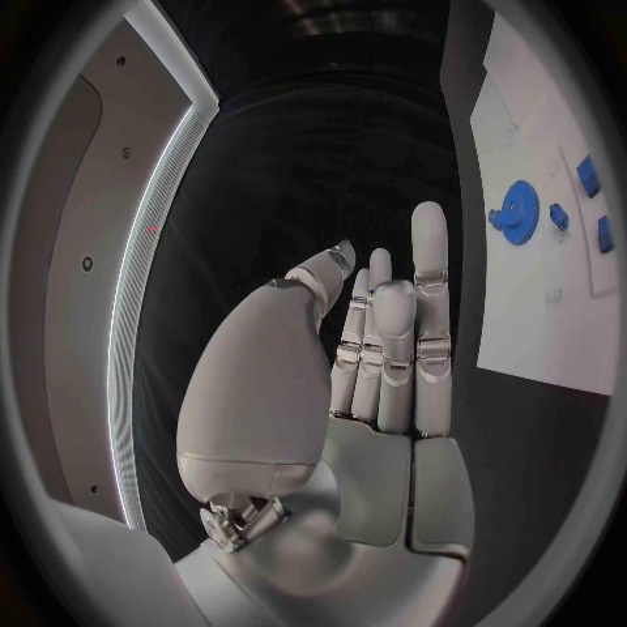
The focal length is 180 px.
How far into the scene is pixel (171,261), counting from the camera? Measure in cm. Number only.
85.0

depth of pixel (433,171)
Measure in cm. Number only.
52.1

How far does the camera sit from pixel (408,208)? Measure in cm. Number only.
53.6

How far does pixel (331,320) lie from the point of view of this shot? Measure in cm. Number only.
55.5

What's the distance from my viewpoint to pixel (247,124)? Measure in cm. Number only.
84.1

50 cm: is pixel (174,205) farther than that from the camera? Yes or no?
Yes.

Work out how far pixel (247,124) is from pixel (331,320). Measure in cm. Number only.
114.5

